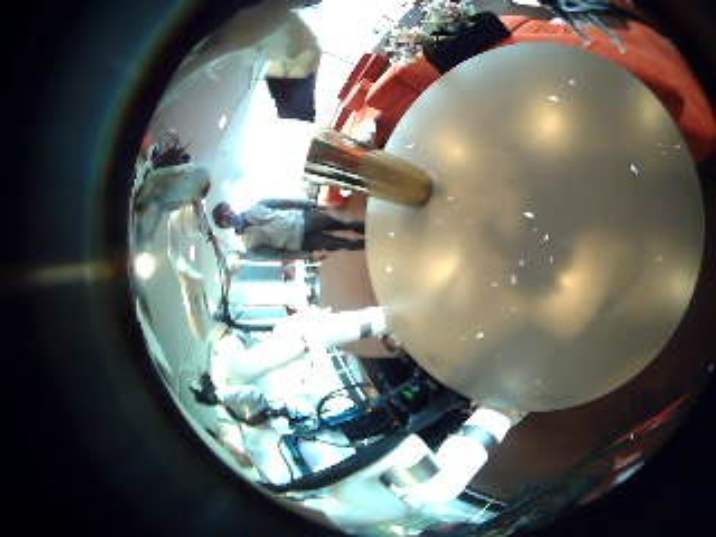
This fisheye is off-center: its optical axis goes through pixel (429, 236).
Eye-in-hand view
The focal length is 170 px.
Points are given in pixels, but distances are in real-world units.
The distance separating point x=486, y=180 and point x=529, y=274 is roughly 19 cm.
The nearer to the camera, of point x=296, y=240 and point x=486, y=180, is point x=486, y=180.
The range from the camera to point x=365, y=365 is 44 cm.
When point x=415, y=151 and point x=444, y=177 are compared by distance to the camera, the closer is point x=444, y=177.
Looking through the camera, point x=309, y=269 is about 393 cm away.
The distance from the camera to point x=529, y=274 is 24 cm.
